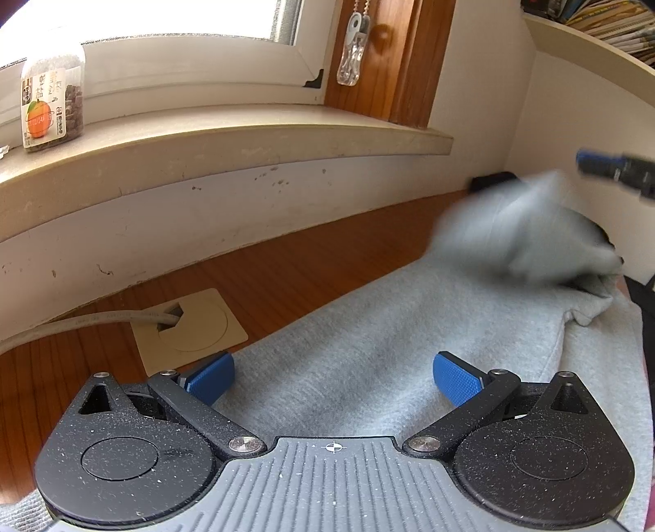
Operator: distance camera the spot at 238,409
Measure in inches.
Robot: That's 4.9in.
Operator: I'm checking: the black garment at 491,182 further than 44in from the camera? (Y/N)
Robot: N.
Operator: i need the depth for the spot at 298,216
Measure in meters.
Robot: 0.285m or so.
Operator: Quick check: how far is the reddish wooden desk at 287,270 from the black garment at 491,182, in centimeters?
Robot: It comes to 57.1cm.
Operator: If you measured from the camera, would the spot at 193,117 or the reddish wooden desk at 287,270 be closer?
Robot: The spot at 193,117, I think.
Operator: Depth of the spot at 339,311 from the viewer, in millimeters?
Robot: About 193mm.
